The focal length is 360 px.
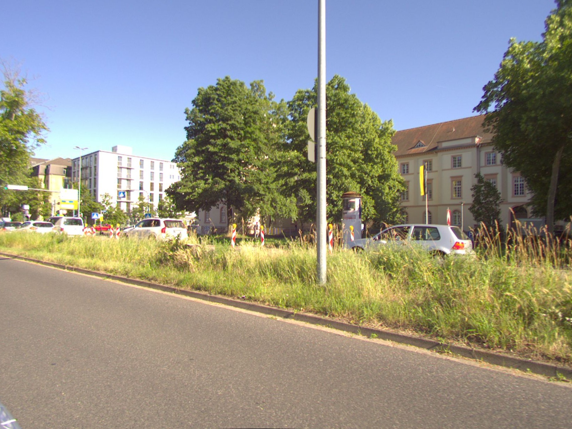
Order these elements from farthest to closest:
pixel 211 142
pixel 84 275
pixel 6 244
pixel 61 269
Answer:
pixel 211 142 > pixel 6 244 > pixel 61 269 > pixel 84 275

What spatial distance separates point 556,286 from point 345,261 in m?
2.74

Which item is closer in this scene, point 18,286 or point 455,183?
point 18,286

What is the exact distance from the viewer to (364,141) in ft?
161

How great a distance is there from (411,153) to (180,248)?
178ft

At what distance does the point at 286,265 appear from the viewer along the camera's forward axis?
6.78 metres

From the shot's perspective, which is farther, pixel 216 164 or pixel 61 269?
pixel 216 164

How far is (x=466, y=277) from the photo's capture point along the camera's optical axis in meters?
5.68

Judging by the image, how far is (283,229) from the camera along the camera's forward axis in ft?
183

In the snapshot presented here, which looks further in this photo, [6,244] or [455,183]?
[455,183]

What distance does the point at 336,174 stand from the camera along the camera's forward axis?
25.6 meters

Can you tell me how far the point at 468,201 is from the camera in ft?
167

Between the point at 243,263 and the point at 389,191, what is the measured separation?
148 feet

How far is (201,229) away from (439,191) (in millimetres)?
34628

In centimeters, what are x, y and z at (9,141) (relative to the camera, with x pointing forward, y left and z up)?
(1988, 1622, 416)

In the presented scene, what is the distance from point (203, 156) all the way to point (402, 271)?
32304 mm

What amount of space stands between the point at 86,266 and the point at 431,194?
173 feet

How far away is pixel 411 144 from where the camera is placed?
6004cm

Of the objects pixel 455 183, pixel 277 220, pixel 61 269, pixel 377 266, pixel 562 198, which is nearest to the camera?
pixel 377 266

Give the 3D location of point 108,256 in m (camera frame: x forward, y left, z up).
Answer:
(10.11, 5.18, -1.19)

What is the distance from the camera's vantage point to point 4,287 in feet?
25.4

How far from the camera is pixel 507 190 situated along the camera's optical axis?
48.3 meters

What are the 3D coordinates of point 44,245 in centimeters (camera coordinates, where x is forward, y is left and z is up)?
(1438, 1015, -127)
